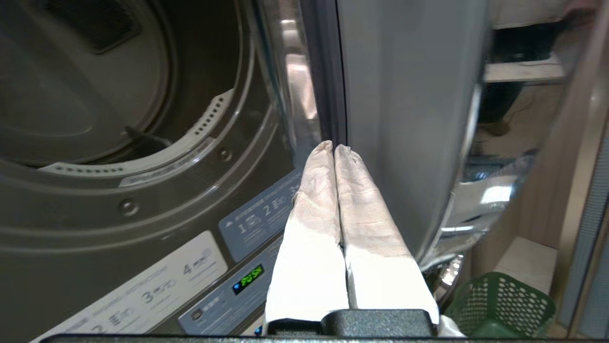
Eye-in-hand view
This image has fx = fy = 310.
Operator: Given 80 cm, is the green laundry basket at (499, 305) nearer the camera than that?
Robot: no
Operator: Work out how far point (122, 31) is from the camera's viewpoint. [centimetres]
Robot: about 87.7 cm
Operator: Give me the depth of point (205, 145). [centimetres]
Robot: about 51.7 cm
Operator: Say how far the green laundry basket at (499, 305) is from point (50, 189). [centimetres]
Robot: about 172.0 cm
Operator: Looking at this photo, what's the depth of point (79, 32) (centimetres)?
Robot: about 83.6 cm
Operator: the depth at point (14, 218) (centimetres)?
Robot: about 35.3 cm
